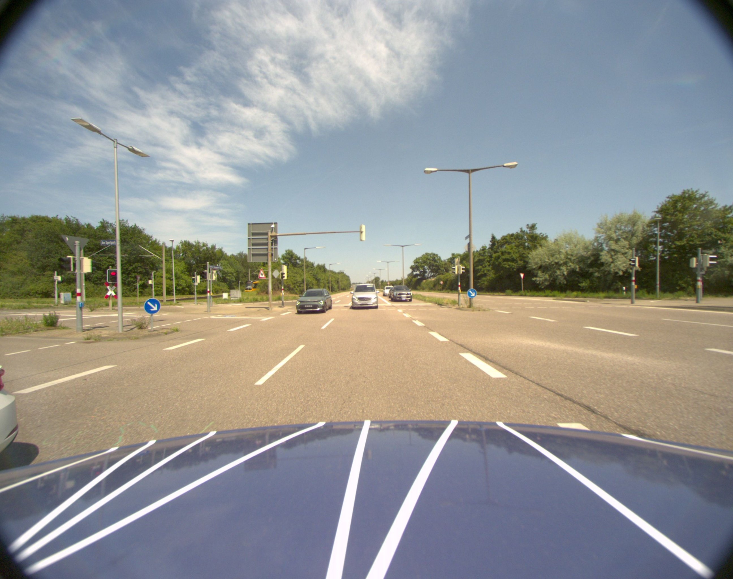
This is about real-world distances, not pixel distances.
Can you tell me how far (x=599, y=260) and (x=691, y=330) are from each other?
89.4ft

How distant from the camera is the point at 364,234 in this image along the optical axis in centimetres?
1769

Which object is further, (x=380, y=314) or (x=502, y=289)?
(x=502, y=289)

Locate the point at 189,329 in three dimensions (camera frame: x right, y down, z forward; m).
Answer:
(-7.90, 1.64, 11.38)

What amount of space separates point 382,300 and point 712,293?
2918 centimetres

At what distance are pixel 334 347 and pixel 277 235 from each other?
14.4m

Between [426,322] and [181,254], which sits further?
[181,254]

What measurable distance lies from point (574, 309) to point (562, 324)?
264 inches

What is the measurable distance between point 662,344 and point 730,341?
178 centimetres

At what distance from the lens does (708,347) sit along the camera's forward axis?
5.98 metres

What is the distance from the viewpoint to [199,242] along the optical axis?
6631 centimetres

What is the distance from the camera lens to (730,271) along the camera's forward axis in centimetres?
2133

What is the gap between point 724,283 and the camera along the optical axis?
73.3ft

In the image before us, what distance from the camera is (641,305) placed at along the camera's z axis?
15.2m

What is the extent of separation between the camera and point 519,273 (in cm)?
3877

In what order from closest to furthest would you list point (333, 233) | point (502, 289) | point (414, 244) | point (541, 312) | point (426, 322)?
point (426, 322), point (541, 312), point (333, 233), point (502, 289), point (414, 244)

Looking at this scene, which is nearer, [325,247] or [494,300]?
[494,300]

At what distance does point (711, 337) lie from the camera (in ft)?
22.7

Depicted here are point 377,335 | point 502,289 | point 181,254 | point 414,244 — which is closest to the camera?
point 377,335

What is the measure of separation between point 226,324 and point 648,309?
21640 millimetres

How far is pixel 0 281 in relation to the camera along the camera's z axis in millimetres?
34843

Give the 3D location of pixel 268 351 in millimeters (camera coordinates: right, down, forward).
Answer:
(-2750, 1621, 7088)

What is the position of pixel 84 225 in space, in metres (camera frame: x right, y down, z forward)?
(-54.24, -12.79, 49.34)
